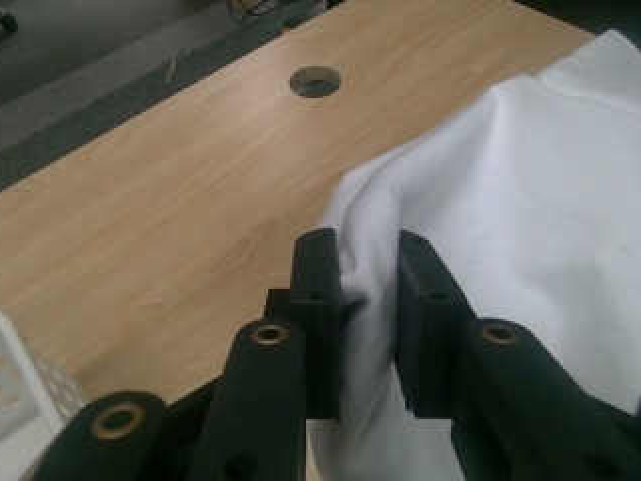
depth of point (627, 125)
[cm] 13.4 cm
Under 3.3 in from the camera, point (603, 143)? no
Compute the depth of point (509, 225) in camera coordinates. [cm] 12.0 cm
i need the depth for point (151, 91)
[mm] 1368 mm
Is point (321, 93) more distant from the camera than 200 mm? yes
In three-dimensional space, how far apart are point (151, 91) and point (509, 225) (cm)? 145.9 cm
